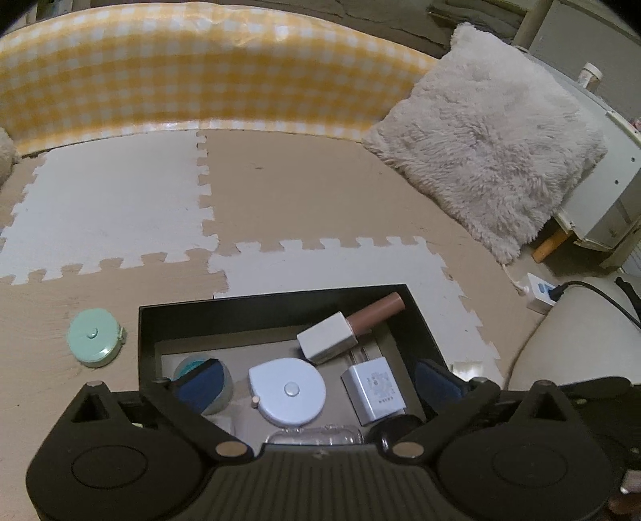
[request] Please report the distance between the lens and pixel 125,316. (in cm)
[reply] 21.9 centimetres.
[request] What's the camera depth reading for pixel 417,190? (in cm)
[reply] 49.8 centimetres.
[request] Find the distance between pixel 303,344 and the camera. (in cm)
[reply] 22.3 centimetres.
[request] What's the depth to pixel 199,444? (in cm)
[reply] 6.1 centimetres.
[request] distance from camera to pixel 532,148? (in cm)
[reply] 34.3 centimetres.
